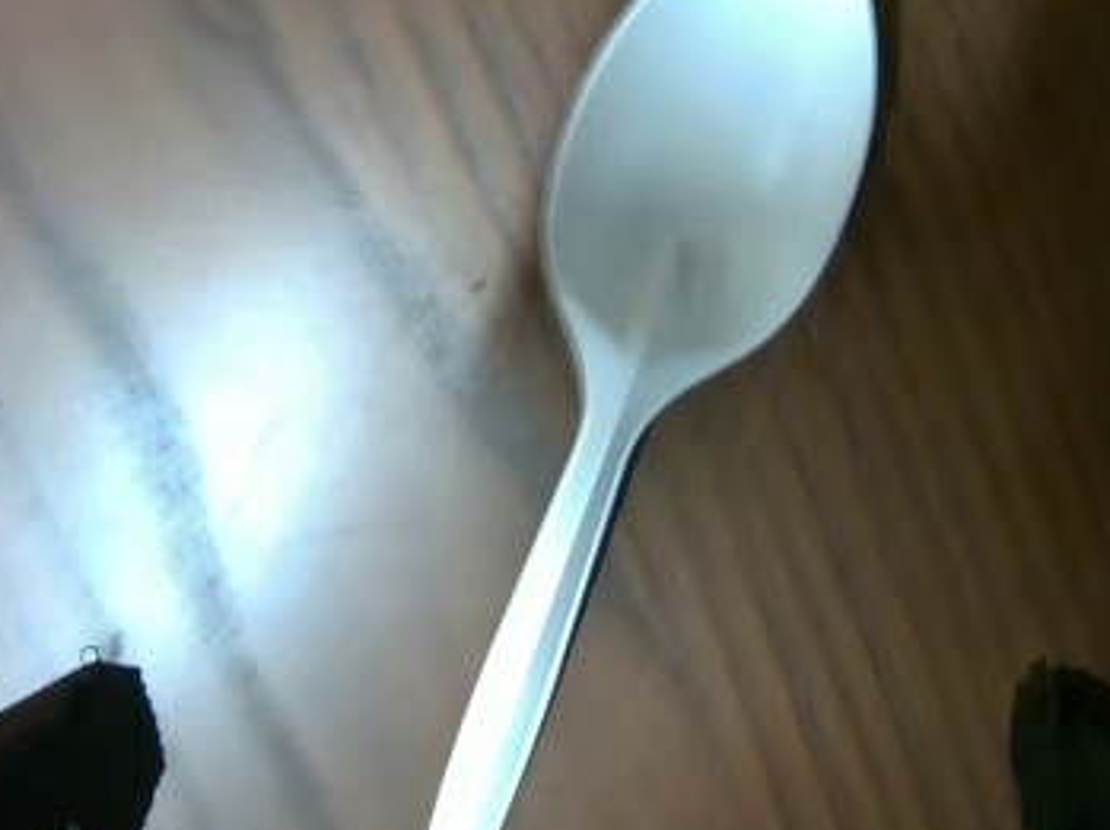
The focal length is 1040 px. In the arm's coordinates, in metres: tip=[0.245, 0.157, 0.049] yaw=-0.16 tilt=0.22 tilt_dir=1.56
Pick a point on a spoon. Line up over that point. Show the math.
Spoon: pixel (723, 116)
Going straight down, the gripper lands at: (578, 492)
Offset right in the picture: about 0.018 m
Offset up in the picture: about 0.054 m
Picture right, in the arm's axes = (cos(yaw), sin(yaw)) = (cos(-0.16), sin(-0.16)) = (0.987, -0.159)
Picture up, in the arm's axes = (-sin(yaw), cos(yaw)) = (0.159, 0.987)
Move = offset right * picture right + offset up * picture up = 0.018 * (0.987, -0.159) + 0.054 * (0.159, 0.987) = (0.026, 0.050) m
Goal = tip + move = (0.245, 0.157) + (0.026, 0.050) = (0.271, 0.207) m
Length of the move = sqrt(0.026^2 + 0.050^2) = 0.056 m
Lined up already (within 0.02 m)? 0.056 >= 0.02, so no
